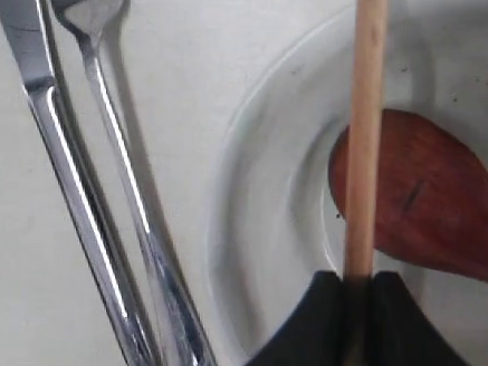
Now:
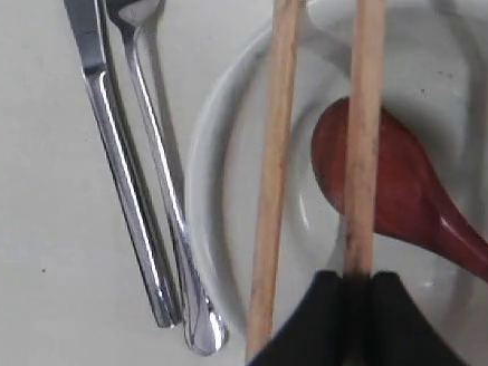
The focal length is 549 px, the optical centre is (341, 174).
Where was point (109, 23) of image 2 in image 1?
[58, 26]
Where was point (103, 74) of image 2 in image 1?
[51, 89]
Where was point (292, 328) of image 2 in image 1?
on the gripper
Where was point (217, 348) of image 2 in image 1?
out of view
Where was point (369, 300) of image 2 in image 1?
on the gripper
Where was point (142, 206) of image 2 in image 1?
[110, 246]
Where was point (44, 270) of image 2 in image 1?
out of view
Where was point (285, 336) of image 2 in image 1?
on the gripper
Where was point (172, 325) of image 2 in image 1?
out of view
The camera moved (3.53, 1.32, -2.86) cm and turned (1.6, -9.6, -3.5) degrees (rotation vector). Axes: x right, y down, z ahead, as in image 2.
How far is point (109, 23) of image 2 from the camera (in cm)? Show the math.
Same point in image 1: (58, 26)
Lens distortion: small
Without the rotation = (58, 26) rotated by (-1.6, 9.6, 3.5) degrees = (176, 38)
Parallax in x = 176 - 109 = 67 px
Pixels from centre = 176 - 341 = -165 px
Depth = (focal length * move right - pixels from centre * move ahead) / parallax = (549 * 3.53 - (-165) * (-2.86)) / 67 = (1937.97 - 471.9) / 67 = 1466.07 / 67 = 21.9 cm
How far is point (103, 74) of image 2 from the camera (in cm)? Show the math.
Same point in image 1: (51, 89)
Lens distortion: small
Without the rotation = (51, 89) rotated by (-1.6, 9.6, 3.5) degrees = (166, 96)
Parallax in x = 166 - 103 = 63 px
Pixels from centre = 166 - 341 = -175 px
Depth = (focal length * move right - pixels from centre * move ahead) / parallax = (549 * 3.53 - (-175) * (-2.86)) / 63 = (1937.97 - 500.5) / 63 = 1437.47 / 63 = 22.8 cm
